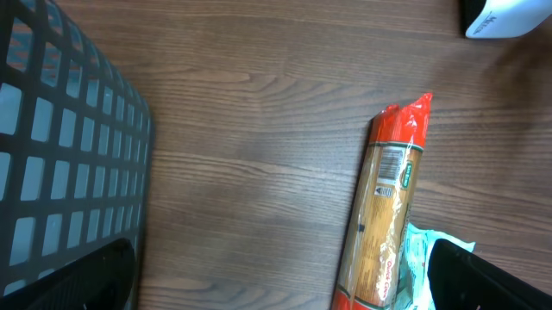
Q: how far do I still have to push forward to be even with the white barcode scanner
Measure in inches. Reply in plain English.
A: That'd be 12.8 inches.
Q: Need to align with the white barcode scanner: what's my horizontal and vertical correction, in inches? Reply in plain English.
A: 11.0 inches right and 2.9 inches up, roughly.
